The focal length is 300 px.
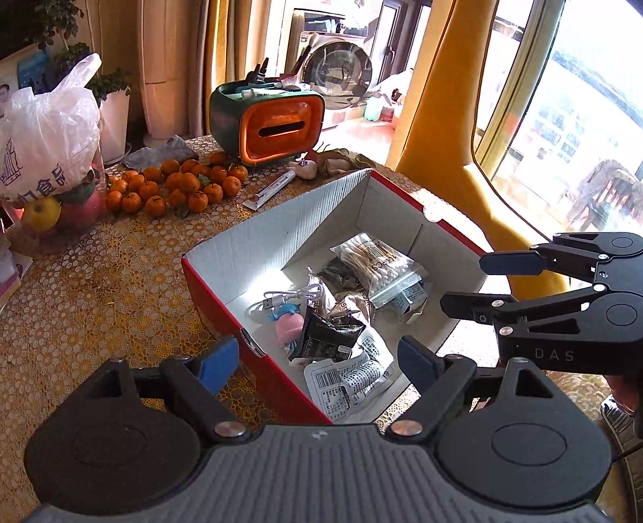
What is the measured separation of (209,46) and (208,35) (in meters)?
0.056

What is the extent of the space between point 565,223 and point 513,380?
2342 mm

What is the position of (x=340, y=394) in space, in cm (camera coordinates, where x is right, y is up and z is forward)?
(2.1, -12.2, 27.4)

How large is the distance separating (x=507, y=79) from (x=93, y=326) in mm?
1140

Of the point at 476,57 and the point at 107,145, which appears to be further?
the point at 107,145

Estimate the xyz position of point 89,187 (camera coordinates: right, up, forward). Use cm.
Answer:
(-35.1, 12.3, 35.1)

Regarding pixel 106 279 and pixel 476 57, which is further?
pixel 476 57

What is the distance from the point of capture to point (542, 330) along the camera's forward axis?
0.356 ft

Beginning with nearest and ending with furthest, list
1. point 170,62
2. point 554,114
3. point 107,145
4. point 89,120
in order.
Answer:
point 89,120, point 170,62, point 107,145, point 554,114

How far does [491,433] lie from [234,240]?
277mm

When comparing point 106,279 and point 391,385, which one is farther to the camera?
point 106,279

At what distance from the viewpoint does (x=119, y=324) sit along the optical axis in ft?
0.996

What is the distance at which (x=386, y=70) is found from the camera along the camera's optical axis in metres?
2.131

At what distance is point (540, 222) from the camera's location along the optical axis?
1760mm

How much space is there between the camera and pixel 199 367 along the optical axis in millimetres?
96

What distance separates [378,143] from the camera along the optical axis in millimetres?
2063

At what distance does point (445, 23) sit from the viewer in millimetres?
530

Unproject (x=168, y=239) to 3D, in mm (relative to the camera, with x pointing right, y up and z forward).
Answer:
(-220, 42, 403)

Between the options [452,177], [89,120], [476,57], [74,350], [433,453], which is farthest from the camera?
[452,177]

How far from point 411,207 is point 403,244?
6.3 centimetres

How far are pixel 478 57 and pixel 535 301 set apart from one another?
2.218ft

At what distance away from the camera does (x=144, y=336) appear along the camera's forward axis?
0.302 meters

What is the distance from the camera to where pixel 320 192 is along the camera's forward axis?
349mm
